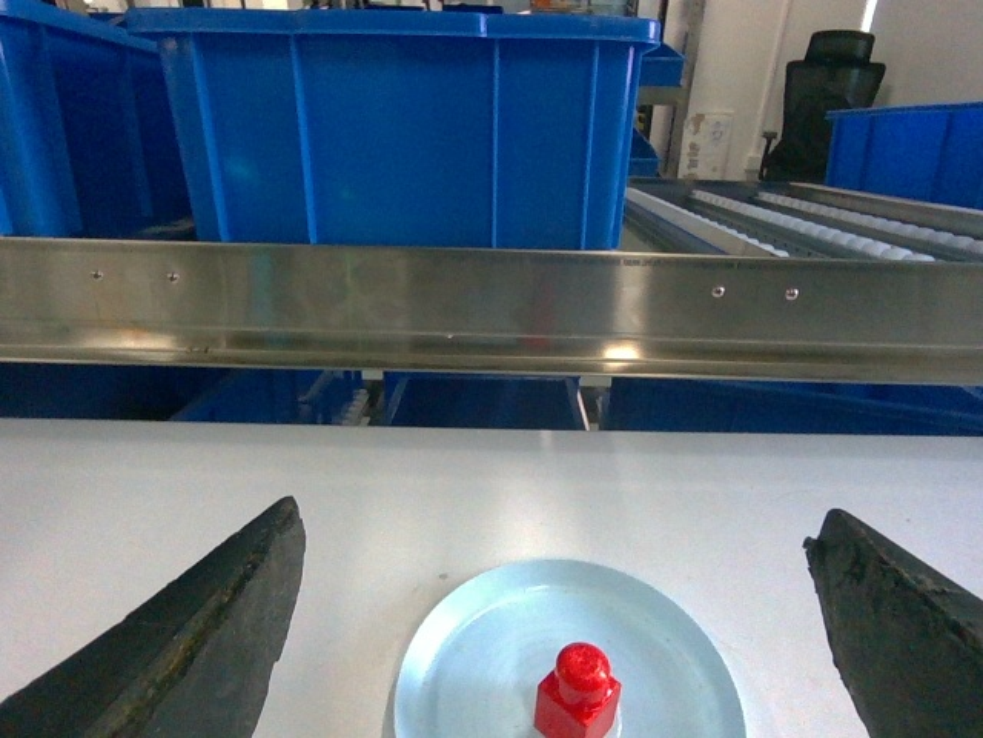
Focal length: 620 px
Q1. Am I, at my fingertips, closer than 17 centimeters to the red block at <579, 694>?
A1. No.

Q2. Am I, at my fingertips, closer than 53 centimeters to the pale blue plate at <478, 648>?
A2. Yes.

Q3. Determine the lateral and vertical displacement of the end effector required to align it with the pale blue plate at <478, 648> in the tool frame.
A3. 2.7 centimeters to the left; 25.1 centimeters down.

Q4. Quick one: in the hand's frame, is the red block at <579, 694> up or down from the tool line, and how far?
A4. 20.5 centimeters down.

